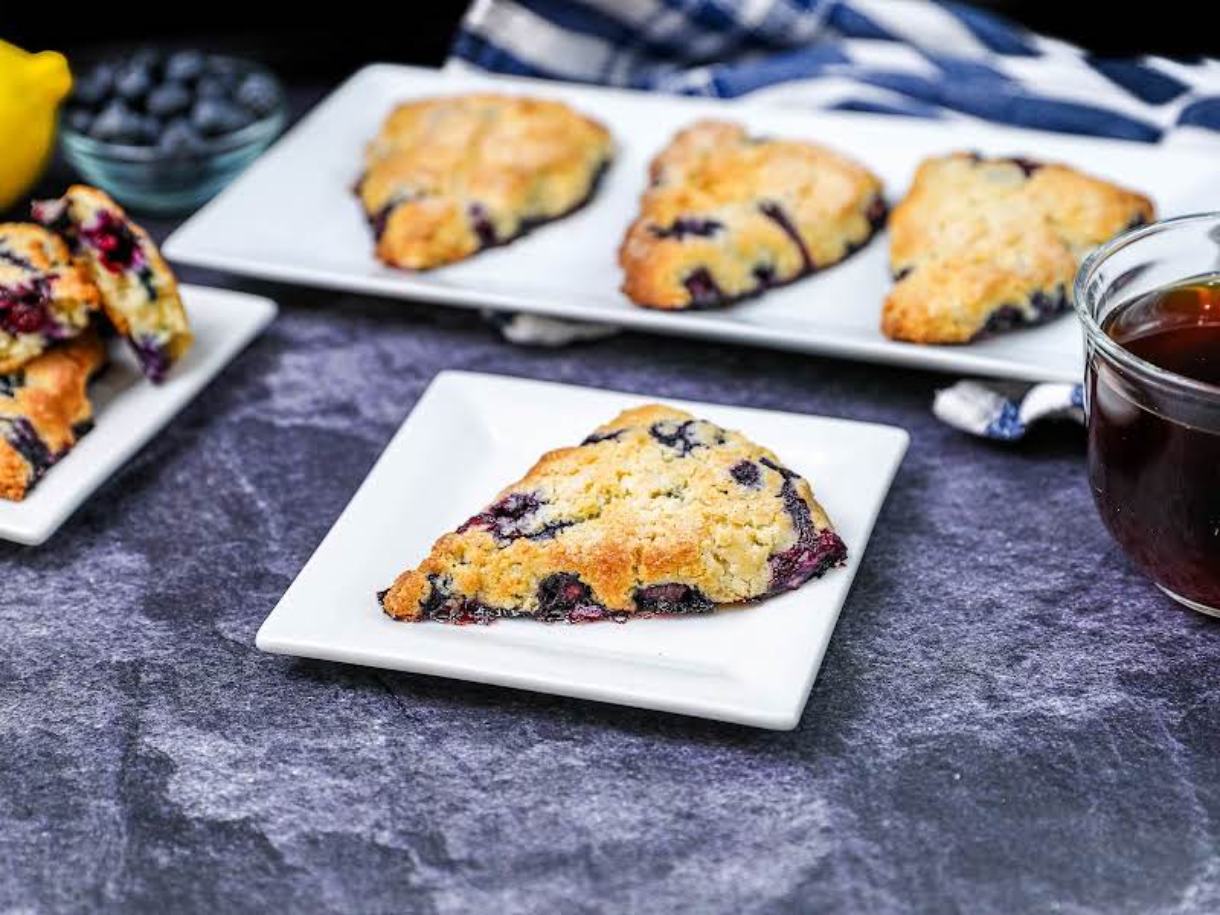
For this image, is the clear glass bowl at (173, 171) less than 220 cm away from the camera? Yes
